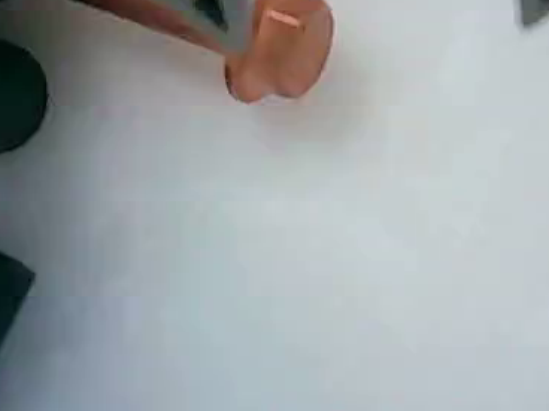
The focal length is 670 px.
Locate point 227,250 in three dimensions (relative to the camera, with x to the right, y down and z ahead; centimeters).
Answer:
(-1.6, 1.6, 23.4)

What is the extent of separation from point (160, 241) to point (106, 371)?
0.166ft

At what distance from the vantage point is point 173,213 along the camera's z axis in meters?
0.230

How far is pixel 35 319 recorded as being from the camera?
0.236m

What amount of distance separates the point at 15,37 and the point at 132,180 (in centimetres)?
5.8

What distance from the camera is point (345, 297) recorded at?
0.788ft

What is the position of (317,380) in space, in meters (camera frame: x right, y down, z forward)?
(0.015, 0.063, 0.248)

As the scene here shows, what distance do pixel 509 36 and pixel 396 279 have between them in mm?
92

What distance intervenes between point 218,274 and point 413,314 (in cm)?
7.1

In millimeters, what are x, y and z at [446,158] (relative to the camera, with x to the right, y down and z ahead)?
(59, -16, 230)

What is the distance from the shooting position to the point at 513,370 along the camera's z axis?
0.821ft

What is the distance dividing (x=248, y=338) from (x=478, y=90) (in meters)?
0.117

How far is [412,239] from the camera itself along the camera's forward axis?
23.6 centimetres

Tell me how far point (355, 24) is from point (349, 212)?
64mm

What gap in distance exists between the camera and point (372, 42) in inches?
8.61

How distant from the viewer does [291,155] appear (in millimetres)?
227

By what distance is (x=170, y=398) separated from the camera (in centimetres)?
24.7

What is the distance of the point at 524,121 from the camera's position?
228 mm
